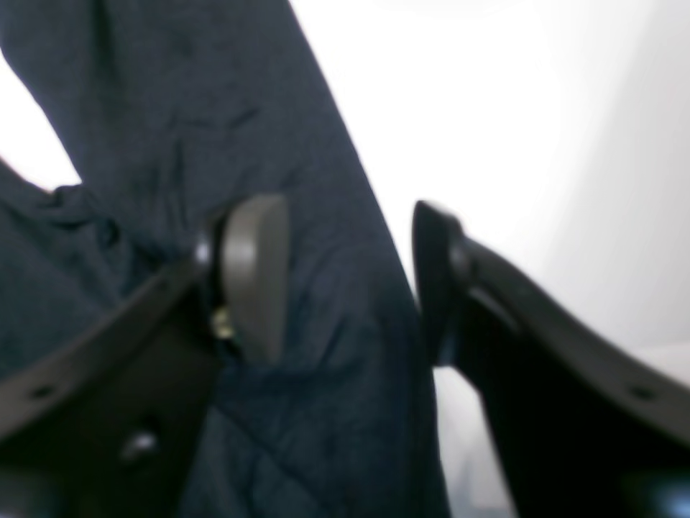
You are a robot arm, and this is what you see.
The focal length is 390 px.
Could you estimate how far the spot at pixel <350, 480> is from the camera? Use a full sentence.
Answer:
Seen from the camera, the spot at pixel <350, 480> lies at a depth of 0.19m.
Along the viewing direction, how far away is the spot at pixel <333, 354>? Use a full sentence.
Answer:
The distance between the lens and the spot at pixel <333, 354> is 0.19m.
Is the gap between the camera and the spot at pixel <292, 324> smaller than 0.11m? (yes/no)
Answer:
no
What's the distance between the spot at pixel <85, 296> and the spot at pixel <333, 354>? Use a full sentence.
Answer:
The 3D distance between the spot at pixel <85, 296> and the spot at pixel <333, 354> comes to 0.12m.
